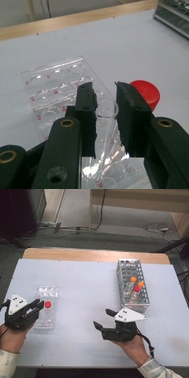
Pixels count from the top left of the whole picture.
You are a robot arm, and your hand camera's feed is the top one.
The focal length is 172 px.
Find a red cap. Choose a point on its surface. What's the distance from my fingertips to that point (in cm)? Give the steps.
Where the fingertips would meet: pixel (102, 97), depth ≈ 11.2 cm
Red cap: pixel (146, 92), depth ≈ 8.8 cm
Ahead = object depth − fingertip depth = 8.8 − 11.2 = -2.4 cm
Right of the fingertips ≈ 2.1 cm
Down from the fingertips ≈ -0.3 cm
Total distance = √(ahead² + right² + down²) = √((-2.4)² + 2.1² + (-0.3)²) = 3.2 cm
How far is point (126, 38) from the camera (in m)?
0.38
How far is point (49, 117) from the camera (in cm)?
15.9
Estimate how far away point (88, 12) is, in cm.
49.8
